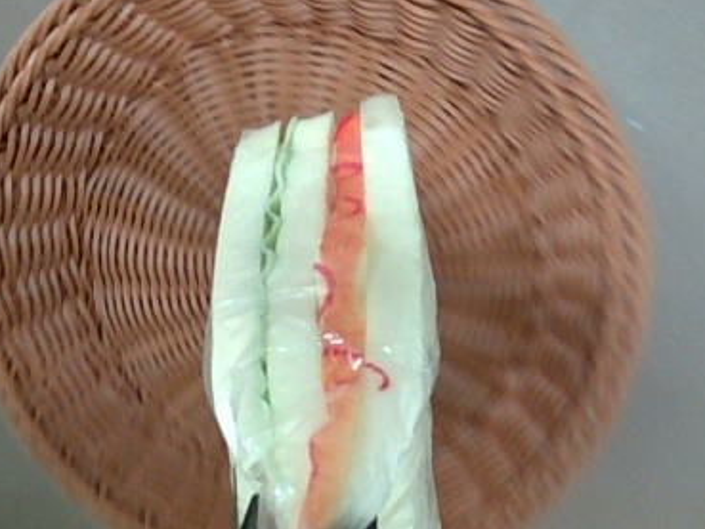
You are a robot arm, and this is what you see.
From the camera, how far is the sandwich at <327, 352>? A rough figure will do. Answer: Maybe 154 mm.
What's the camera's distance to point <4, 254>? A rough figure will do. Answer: I'd estimate 332 mm.
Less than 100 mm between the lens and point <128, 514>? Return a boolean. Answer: false
